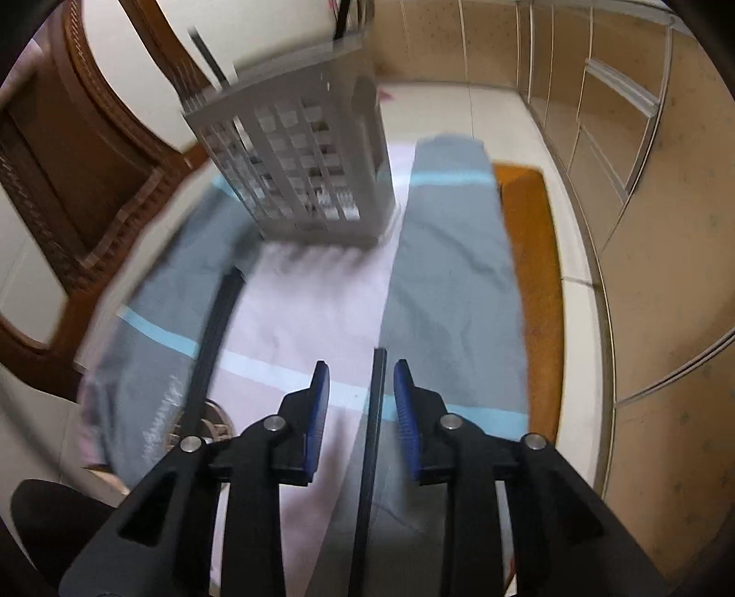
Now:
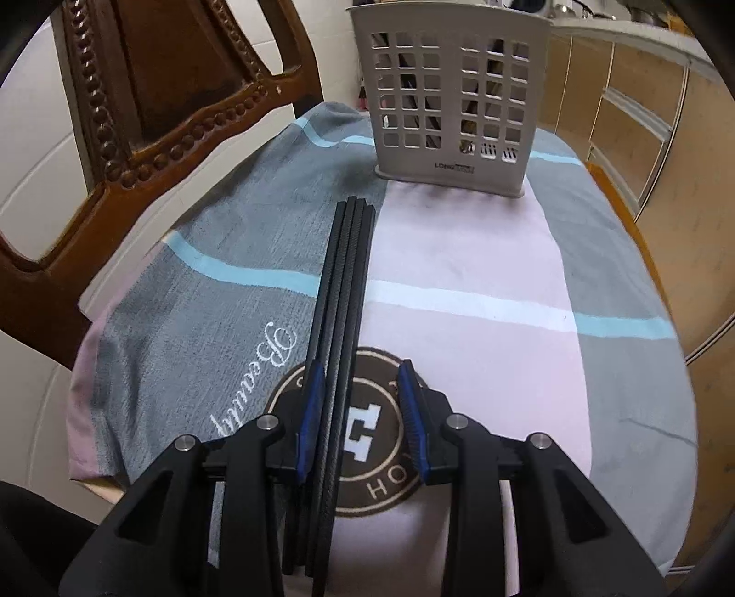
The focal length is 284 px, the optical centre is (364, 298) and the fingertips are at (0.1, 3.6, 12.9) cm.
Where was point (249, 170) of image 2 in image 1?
[179, 237]
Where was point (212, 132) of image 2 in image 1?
[132, 226]
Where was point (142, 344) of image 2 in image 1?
[114, 385]
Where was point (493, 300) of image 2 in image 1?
[292, 373]
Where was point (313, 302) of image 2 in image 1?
[194, 364]
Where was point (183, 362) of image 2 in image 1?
[136, 397]
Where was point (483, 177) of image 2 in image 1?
[337, 233]
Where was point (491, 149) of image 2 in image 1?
[332, 207]
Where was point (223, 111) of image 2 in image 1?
[138, 204]
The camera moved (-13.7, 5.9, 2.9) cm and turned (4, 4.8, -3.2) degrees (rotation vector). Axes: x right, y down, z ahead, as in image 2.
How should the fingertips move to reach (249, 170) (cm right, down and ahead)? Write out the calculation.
Same point in image 1: (179, 237)
Lens distortion: too large to triangulate
Estimated depth ≈ 24.5 cm
Right of the camera ≈ -11.4 cm
Down from the camera ≈ -12.7 cm
From the fingertips = (right, down, depth) − fingertips = (-11.4, -12.7, 24.5) − (0.1, 3.6, 12.9) = (-11.5, -16.3, 11.6) cm
Would the fingertips close on that exact spot? no
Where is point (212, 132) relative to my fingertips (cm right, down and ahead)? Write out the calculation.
Same point in image 1: (132, 226)
Lens distortion: too large to triangulate
Estimated depth ≈ 17.7 cm
Right of the camera ≈ -12.3 cm
Down from the camera ≈ -13.4 cm
From the fingertips = (right, down, depth) − fingertips = (-12.3, -13.4, 17.7) − (0.1, 3.6, 12.9) = (-12.4, -17.0, 4.8) cm
Would the fingertips close on that exact spot? no
